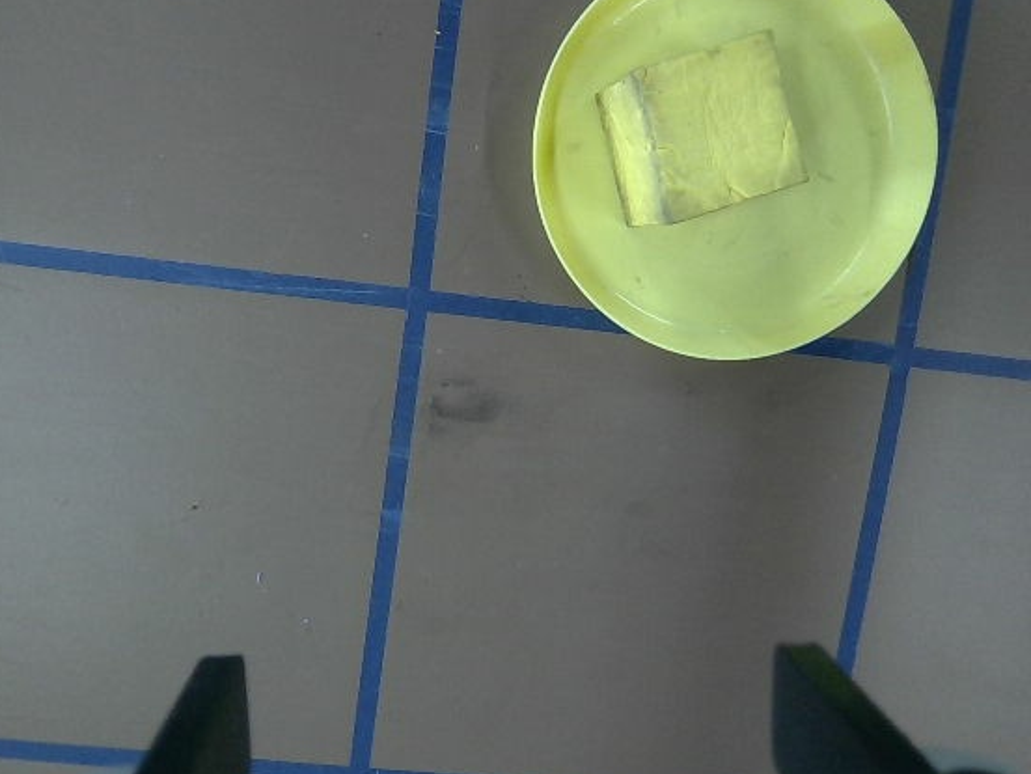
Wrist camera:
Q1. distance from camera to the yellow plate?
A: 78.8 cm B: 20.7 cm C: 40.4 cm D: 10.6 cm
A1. C: 40.4 cm

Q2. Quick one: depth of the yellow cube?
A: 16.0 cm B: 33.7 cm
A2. B: 33.7 cm

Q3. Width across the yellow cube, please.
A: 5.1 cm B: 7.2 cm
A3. B: 7.2 cm

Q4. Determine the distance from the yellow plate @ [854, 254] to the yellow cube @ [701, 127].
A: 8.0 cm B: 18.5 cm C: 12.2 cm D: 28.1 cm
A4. C: 12.2 cm

